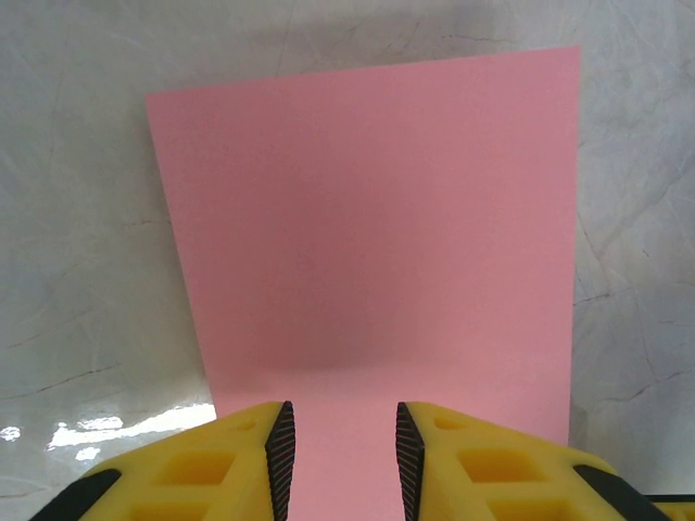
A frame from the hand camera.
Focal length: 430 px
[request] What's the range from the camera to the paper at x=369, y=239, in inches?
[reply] About 4.2 in.
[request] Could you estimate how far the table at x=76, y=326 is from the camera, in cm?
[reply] About 9.4 cm.
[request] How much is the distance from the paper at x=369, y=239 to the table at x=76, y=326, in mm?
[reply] About 70 mm.
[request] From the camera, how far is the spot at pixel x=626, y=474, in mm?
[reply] About 186 mm.
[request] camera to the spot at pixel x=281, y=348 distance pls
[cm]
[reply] About 10.9 cm.
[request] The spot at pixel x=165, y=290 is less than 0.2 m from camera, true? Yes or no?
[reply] Yes.
